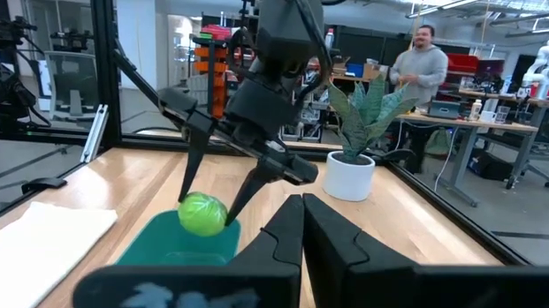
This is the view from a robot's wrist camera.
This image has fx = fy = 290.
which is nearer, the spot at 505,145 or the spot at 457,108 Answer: spot at 457,108
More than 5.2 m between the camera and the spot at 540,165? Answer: no
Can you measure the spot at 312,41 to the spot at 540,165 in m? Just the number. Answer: 4.74
